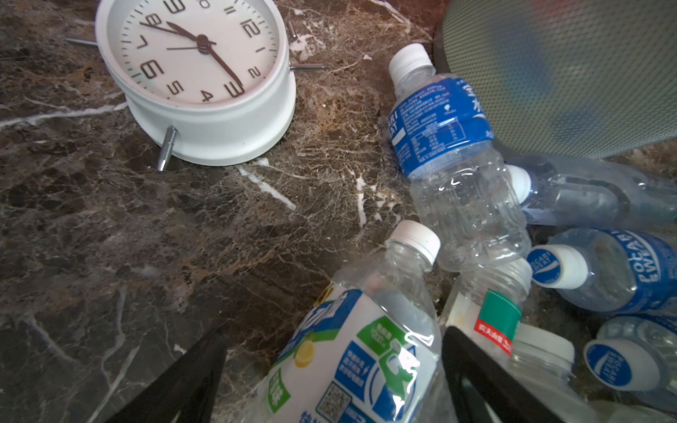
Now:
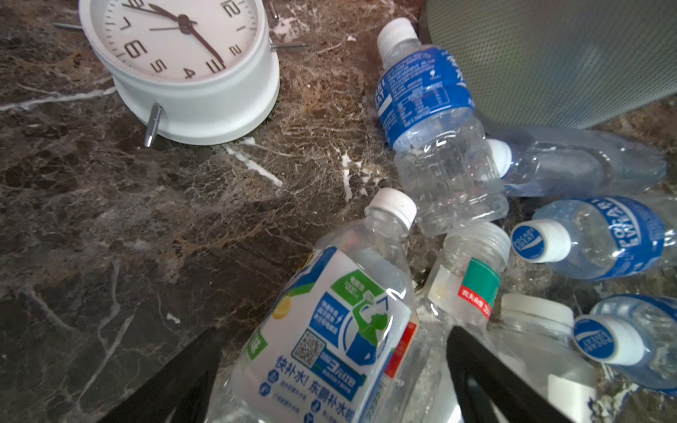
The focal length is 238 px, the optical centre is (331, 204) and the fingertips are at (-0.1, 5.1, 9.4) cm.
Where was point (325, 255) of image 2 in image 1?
[349, 297]
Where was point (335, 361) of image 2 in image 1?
[361, 417]
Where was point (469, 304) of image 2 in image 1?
[487, 339]
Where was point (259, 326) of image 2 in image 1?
[276, 369]
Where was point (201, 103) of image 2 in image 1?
[217, 127]
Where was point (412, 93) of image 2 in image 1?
[425, 128]
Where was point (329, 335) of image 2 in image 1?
[355, 388]
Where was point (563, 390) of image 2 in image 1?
out of view
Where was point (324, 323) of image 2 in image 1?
[350, 375]
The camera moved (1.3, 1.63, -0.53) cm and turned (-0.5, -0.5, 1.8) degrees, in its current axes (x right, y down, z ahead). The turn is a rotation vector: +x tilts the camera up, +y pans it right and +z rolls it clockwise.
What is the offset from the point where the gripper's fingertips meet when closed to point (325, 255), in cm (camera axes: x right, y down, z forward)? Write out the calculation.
Match in image 1: (349, 297)
Lens distortion: small
With the camera's turn undone = (349, 297) rotated by (0.5, 0.5, -1.8) degrees = (354, 294)
Disparity in y = 294 - 255 = 39 px
Pixels from centre = 294 - 204 = 90 px
Depth = (focal length * move down - pixels from centre * move ahead) / disparity = (238 * 1.63 - 90 * (-0.53)) / 39 = (387.94 - (-47.7)) / 39 = 435.64 / 39 = 11.2 cm
Right of the camera ≈ -0.3 cm
Down from the camera ≈ 2.2 cm
From the fingertips = (right, down, depth) - fingertips = (-0.3, 2.2, 11.2) - (-0.1, 5.1, 9.4) = (-0.2, -2.9, 1.8) cm
Would the fingertips close on that exact spot? no
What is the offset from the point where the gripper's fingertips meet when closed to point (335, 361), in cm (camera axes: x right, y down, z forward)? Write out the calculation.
Match in image 1: (361, 417)
Lens distortion: small
With the camera's turn undone = (361, 417) rotated by (0.5, 0.5, -1.8) degrees = (369, 412)
Disparity in y = 412 - 361 = 51 px
Pixels from centre = 412 - 204 = 208 px
Depth = (focal length * move down - pixels from centre * move ahead) / disparity = (238 * 1.63 - 208 * (-0.53)) / 51 = (387.94 - (-110.24)) / 51 = 498.18 / 51 = 9.8 cm
Right of the camera ≈ 0.2 cm
Down from the camera ≈ 6.1 cm
From the fingertips = (right, down, depth) - fingertips = (0.2, 6.1, 9.8) - (-0.1, 5.1, 9.4) = (0.3, 1.0, 0.4) cm
Would the fingertips close on that exact spot? maybe
